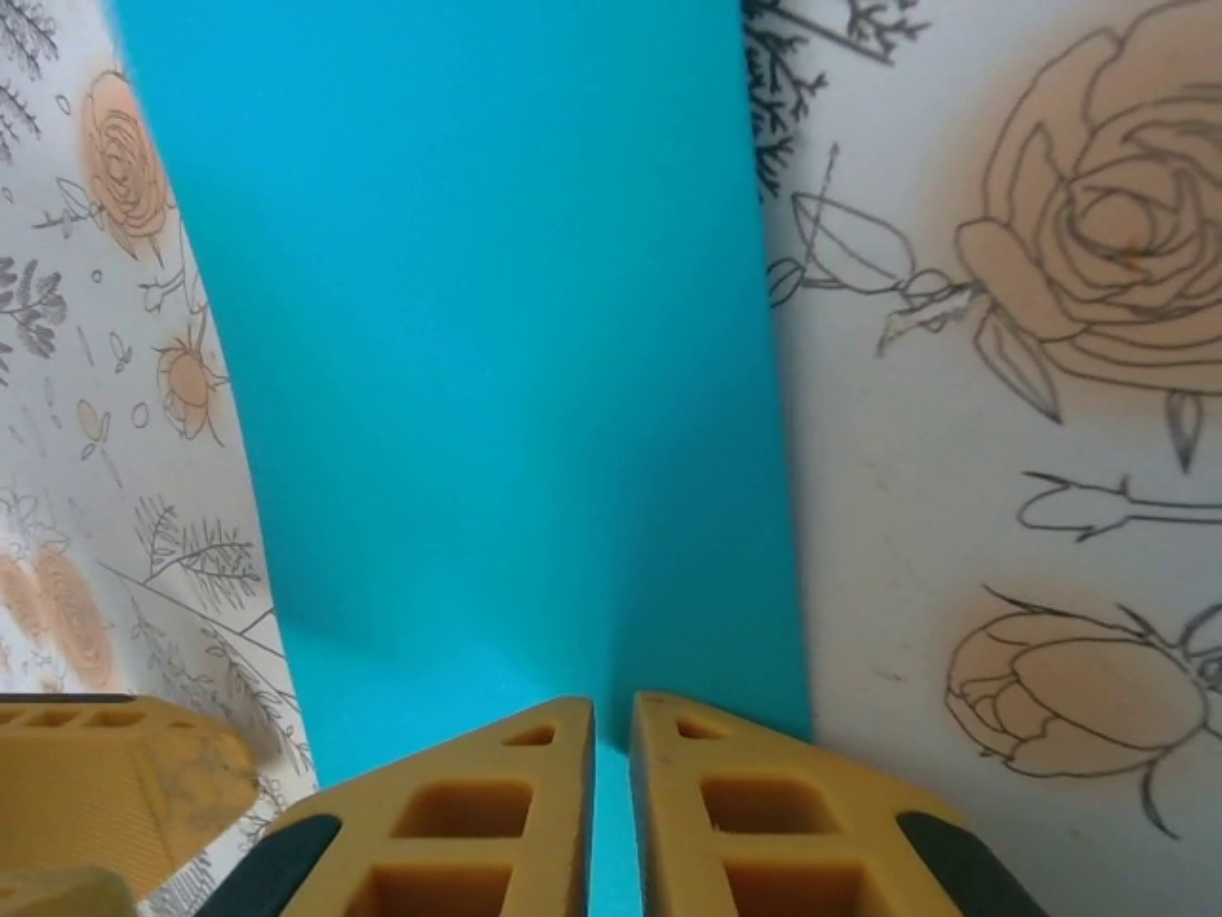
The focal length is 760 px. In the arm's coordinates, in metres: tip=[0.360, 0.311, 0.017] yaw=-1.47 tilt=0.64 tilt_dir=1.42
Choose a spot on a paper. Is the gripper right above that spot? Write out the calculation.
Paper: pixel (480, 344)
Where the gripper would land: (620, 729)
Offset right in the image ≈ -0.019 m
Offset up in the image ≈ 0.046 m
Image right, in the arm's axes = (cos(yaw), sin(yaw)) = (cos(-1.47), sin(-1.47)) = (0.101, -0.995)
Image up, in the arm's axes = (-sin(yaw), cos(yaw)) = (0.995, 0.101)
Move = offset right × image right + offset up × image up = -0.019 × (0.101, -0.995) + 0.046 × (0.995, 0.101) = (0.044, 0.024) m
Target = tip + move = (0.360, 0.311) + (0.044, 0.024) = (0.404, 0.335) m
Length of the move = √(0.044² + 0.024²) = 0.050 m
Lined up (within 0.02 m)? 0.050 ≥ 0.02, so no
